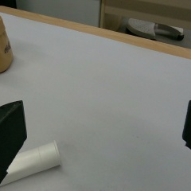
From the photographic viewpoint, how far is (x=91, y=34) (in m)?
0.427

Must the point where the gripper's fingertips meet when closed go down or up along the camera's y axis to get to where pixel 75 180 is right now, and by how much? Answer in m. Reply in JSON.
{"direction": "down", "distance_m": 0.077}

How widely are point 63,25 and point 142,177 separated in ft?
1.532

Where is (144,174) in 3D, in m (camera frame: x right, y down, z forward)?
(0.051, 0.083, 0.182)

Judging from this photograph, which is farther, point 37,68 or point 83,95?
point 37,68

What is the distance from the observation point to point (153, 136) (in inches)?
8.59

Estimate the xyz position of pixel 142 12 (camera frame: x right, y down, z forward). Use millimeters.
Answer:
(357, -629, 1315)

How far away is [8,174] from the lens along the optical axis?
16.1 centimetres

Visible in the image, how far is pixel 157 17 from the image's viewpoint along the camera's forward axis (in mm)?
1290

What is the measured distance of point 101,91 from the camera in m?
0.274

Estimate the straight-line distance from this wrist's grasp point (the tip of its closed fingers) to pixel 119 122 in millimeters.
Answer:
125

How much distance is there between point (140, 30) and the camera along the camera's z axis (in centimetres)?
173.0

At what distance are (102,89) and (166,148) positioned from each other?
0.408 feet

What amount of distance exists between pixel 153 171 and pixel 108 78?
0.164 meters

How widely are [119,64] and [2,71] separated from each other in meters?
0.214

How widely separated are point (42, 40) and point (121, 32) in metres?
1.678

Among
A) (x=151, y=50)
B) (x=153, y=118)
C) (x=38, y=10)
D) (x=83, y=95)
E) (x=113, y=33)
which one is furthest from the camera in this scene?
(x=38, y=10)

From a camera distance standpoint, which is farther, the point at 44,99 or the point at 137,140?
the point at 44,99

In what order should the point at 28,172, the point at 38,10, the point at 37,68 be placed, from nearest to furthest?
the point at 28,172, the point at 37,68, the point at 38,10

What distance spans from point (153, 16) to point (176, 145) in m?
1.314

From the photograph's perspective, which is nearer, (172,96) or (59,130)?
(59,130)

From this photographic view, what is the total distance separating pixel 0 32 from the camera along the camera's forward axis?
267 mm

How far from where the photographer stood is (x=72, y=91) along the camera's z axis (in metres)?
0.270

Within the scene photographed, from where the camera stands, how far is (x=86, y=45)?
0.384 m

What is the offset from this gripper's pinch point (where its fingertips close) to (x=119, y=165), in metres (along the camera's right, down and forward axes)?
(0.022, 0.068, 0.075)

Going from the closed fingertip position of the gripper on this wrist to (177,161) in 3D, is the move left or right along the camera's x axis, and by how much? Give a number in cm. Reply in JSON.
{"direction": "right", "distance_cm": 8.8}

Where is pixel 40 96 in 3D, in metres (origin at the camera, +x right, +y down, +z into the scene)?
(-0.083, 0.002, 0.257)
